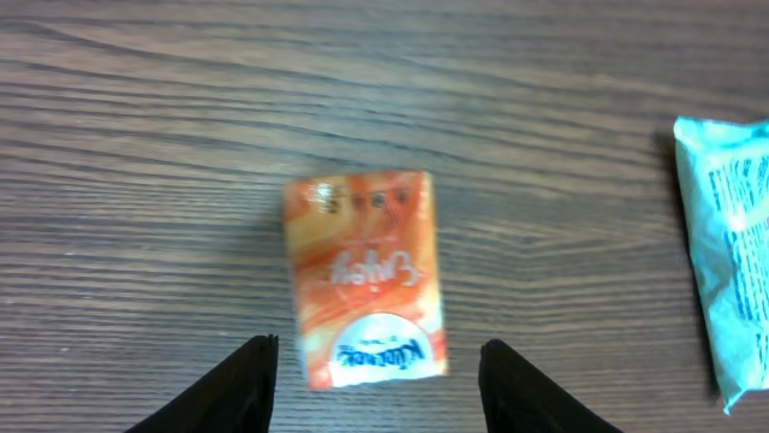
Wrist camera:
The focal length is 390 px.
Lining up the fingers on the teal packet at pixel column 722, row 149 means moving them 13.7cm right and 3.1cm up.
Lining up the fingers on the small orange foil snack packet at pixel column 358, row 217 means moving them 0.8cm left and 1.4cm up.
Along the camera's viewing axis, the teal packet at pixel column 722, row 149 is 15.5cm out.
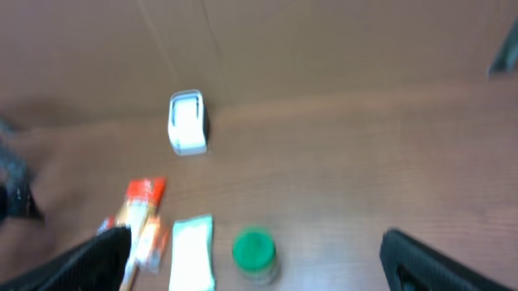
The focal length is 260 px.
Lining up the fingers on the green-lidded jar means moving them 0.5cm left and 23.7cm down.
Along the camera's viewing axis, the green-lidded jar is 39.4cm out.
